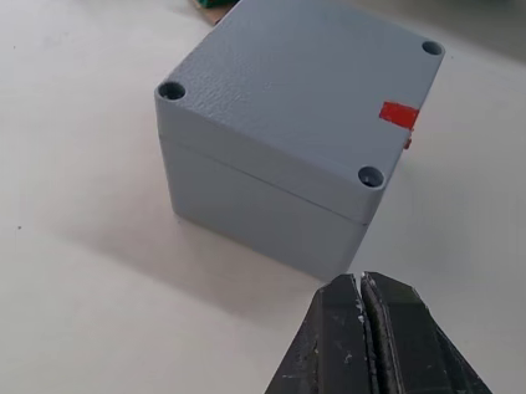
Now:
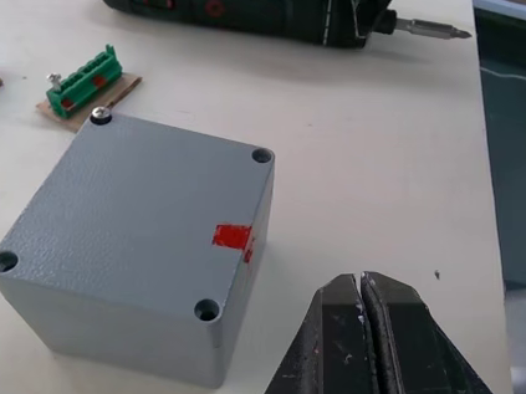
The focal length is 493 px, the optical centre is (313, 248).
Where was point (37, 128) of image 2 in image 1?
[179, 13]
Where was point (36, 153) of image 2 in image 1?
[180, 32]
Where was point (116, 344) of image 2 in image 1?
[251, 211]
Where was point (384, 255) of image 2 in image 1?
[517, 196]
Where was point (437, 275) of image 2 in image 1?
out of view
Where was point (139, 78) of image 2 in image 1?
out of view
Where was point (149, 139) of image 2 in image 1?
[319, 12]
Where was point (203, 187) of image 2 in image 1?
[371, 65]
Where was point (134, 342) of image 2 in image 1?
[274, 209]
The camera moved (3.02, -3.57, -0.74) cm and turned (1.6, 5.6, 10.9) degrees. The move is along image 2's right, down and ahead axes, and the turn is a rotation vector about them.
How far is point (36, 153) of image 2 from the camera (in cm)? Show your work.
Match in image 1: (180, 32)
Lens distortion: small
With the camera's turn undone = (180, 32) rotated by (-1.6, -5.6, -10.9) degrees = (90, 75)
Parallax in y = 75 - 153 = -78 px
Pixels from centre = 75 - 248 = -173 px
Depth = (focal length * move down - pixels from centre * move ahead) / parallax = (493 * (-3.57) - (-173) * (-0.74)) / (-78) = (-1760.01 - 128.02) / (-78) = -1888.03 / (-78) = 24.2 cm
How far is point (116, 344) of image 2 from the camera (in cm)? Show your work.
Match in image 1: (251, 211)
Lens distortion: small
With the camera's turn undone = (251, 211) rotated by (-1.6, -5.6, -10.9) degrees = (197, 241)
Parallax in y = 241 - 344 = -103 px
Pixels from centre = 241 - 248 = -7 px
Depth = (focal length * move down - pixels from centre * move ahead) / parallax = (493 * (-3.57) - (-7) * (-0.74)) / (-103) = (-1760.01 - 5.18) / (-103) = -1765.19 / (-103) = 17.1 cm
